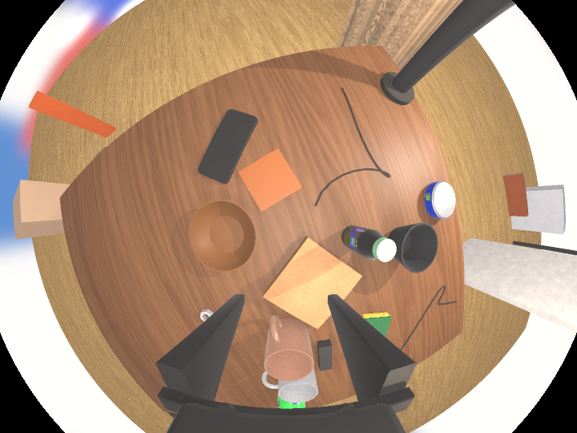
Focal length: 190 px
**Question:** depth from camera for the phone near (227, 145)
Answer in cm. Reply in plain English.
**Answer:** The camera is 33.9 centimetres from the phone near (227, 145).

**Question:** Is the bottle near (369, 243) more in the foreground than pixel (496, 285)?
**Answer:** Yep.

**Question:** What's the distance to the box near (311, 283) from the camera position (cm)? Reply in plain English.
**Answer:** Approximately 33.5 centimetres.

